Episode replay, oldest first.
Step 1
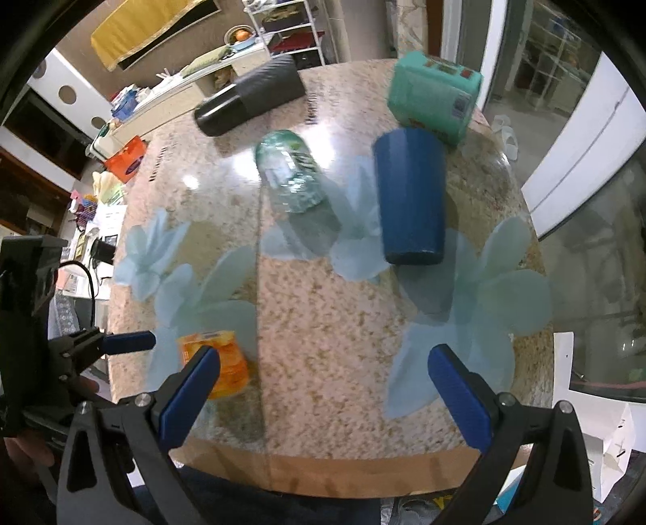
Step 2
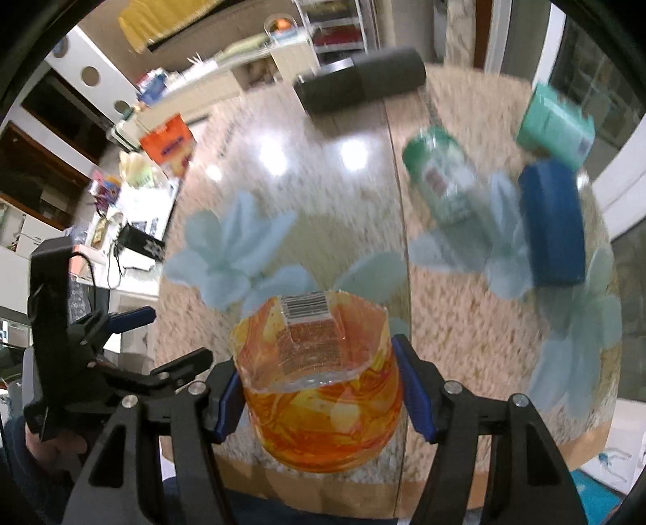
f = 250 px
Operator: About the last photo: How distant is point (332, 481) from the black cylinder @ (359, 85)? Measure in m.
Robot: My estimate is 0.456m.
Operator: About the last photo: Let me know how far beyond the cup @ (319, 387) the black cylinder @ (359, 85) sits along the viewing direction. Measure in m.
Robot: The gap is 0.172m.
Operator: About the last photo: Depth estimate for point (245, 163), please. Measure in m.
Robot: I'd say 0.308m.
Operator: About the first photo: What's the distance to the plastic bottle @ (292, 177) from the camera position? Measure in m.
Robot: Roughly 0.211m.
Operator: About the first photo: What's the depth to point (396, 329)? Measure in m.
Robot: It's roughly 0.219m from the lens.
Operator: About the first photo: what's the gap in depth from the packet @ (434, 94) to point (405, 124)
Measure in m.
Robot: About 0.077m.
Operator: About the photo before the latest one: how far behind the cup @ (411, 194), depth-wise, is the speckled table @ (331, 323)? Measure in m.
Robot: 0.049m farther.
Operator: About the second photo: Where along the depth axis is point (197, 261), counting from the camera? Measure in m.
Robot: 0.286m, roughly.
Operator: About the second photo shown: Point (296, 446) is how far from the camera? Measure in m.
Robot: 0.068m or so.
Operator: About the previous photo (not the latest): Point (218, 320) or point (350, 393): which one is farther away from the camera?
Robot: Point (218, 320) is deeper.
